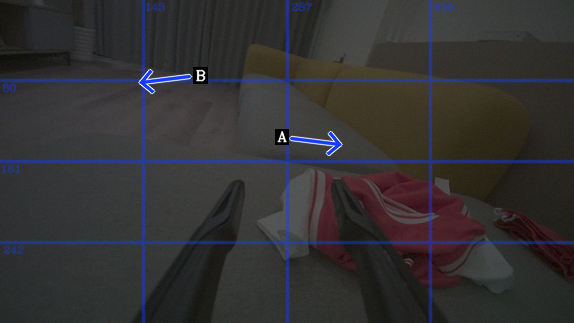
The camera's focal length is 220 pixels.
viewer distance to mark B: 87.8 inches
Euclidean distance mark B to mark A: 94.2 inches
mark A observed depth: 29.5 inches
